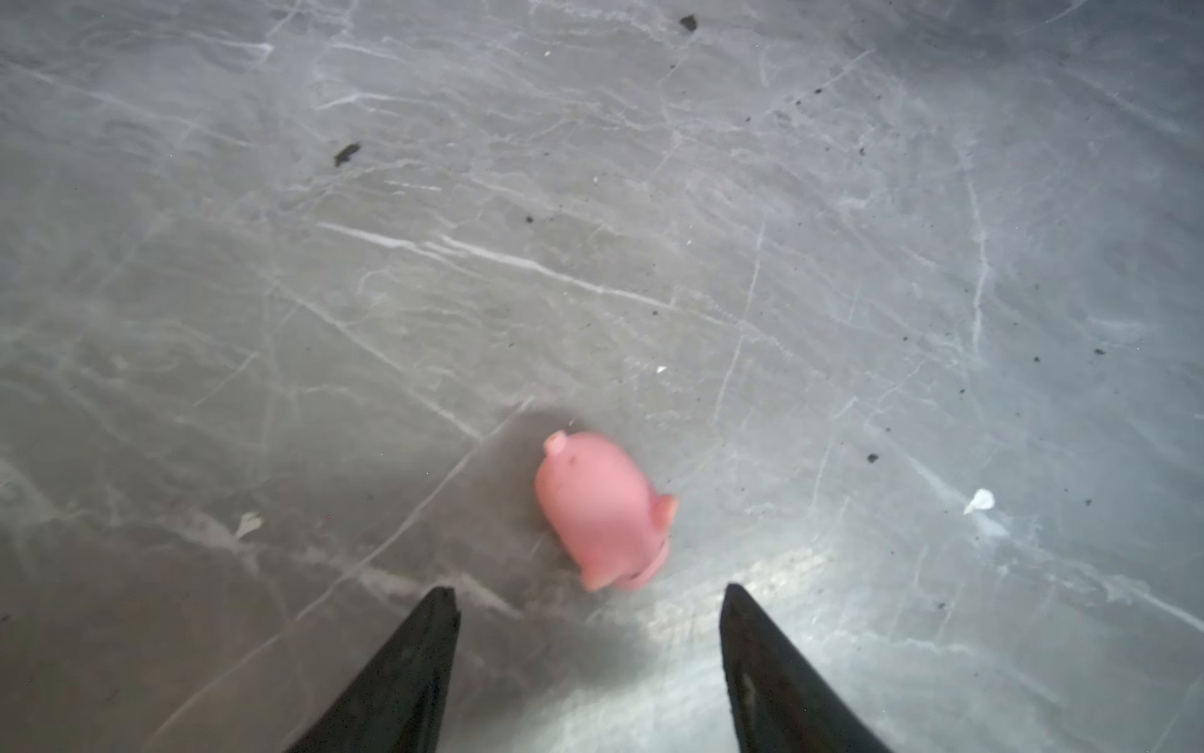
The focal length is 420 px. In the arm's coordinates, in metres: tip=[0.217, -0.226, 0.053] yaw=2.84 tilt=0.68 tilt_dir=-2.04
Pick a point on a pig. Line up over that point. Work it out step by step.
Pig: at (602, 512)
Going straight down, the gripper lands at: (565, 566)
Gap right in the image ≈ 0.008 m
Gap up in the image ≈ 0.018 m
Image right, in the arm's axes = (cos(yaw), sin(yaw)) = (cos(2.84), sin(2.84)) = (-0.955, 0.297)
Image up, in the arm's axes = (-sin(yaw), cos(yaw)) = (-0.297, -0.955)
Move = gap right × image right + gap up × image up = 0.008 × (-0.955, 0.297) + 0.018 × (-0.297, -0.955) = (-0.013, -0.015) m
Goal = tip + move = (0.217, -0.226) + (-0.013, -0.015) = (0.204, -0.241) m
Distance to move = √((-0.013)² + (-0.015)²) = 0.01985 m
Lined up to begin with (within 0.02 m)? 0.01985 < 0.02, so yes
